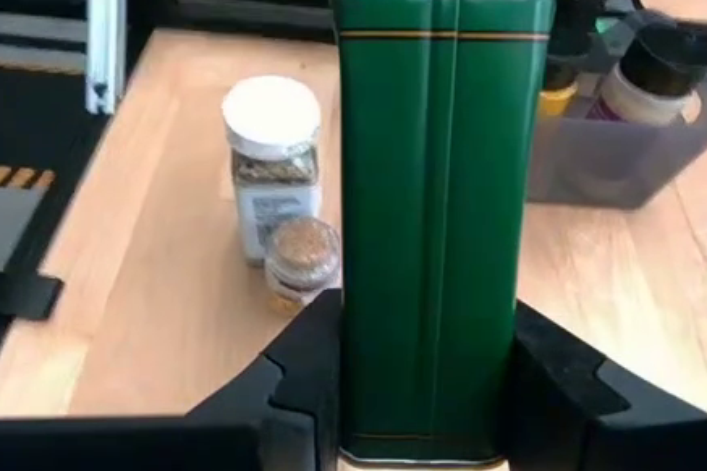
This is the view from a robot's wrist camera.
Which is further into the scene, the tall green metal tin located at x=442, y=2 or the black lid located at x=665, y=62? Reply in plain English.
The black lid is further away.
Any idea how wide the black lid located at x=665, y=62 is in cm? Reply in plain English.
It measures about 4.2 centimetres.
